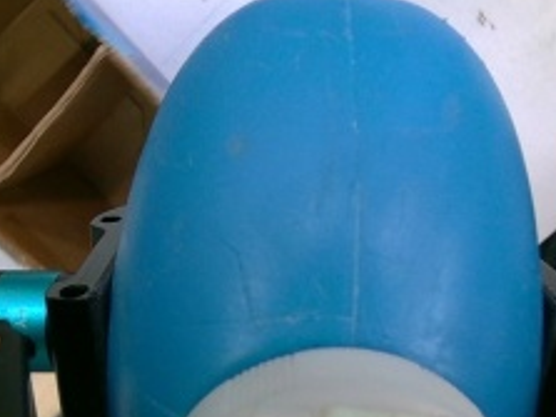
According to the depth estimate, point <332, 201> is 74 mm from the camera.
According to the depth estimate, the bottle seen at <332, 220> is 73 mm from the camera.
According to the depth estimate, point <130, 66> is 233 mm from the camera.
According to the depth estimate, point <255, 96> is 80 mm from the camera.
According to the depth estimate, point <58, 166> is 373 mm from the camera.
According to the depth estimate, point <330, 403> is 58 mm from the camera.
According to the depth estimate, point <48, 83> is 389 mm from the camera.
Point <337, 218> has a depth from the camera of 73 mm.
